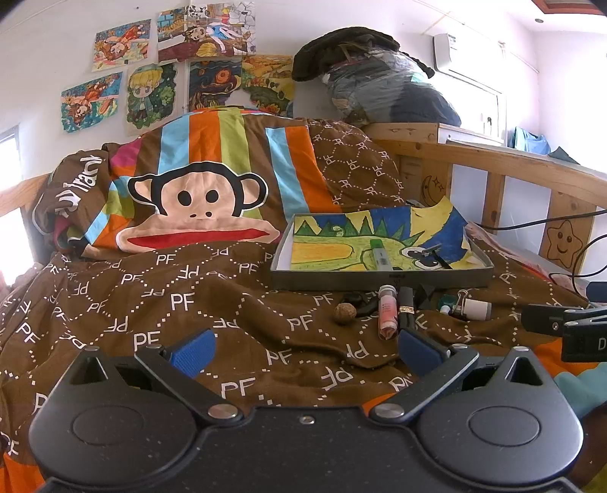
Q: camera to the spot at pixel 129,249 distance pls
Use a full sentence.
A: Relative to the camera, the spot at pixel 129,249 sits at a depth of 47.0 centimeters.
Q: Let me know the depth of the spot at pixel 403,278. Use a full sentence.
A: Seen from the camera, the spot at pixel 403,278 lies at a depth of 38.9 centimeters.
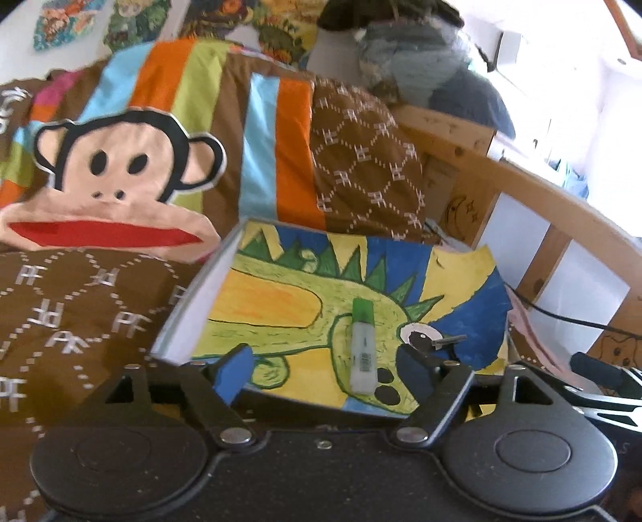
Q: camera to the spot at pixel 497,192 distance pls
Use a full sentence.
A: Relative to the camera, the spot at pixel 497,192 sits at a depth of 52.4 centimeters.
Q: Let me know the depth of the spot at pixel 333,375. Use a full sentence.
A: Seen from the camera, the spot at pixel 333,375 lies at a depth of 26.3 centimeters.
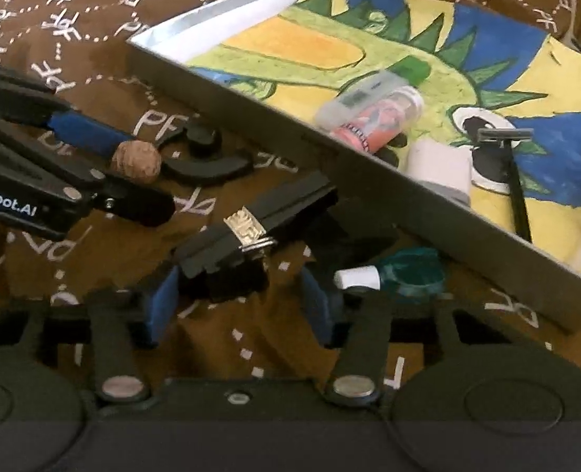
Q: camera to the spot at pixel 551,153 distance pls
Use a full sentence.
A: Relative to the camera, the spot at pixel 551,153 sits at a depth of 22.8 centimeters.
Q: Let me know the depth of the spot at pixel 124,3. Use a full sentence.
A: Seen from the camera, the spot at pixel 124,3 lies at a depth of 31.8 centimeters.
